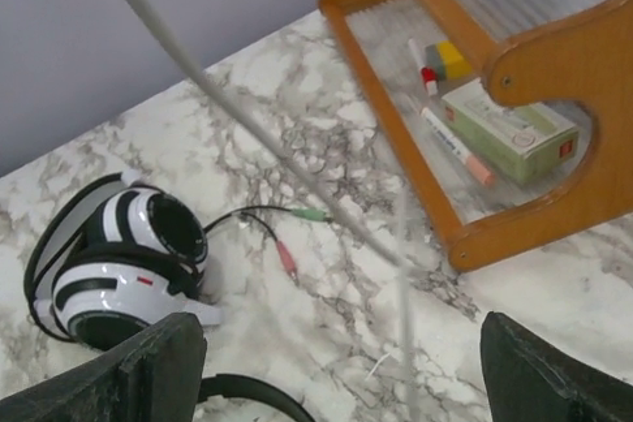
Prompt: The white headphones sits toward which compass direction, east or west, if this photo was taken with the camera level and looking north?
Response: west

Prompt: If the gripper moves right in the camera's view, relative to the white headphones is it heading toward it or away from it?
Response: away from it

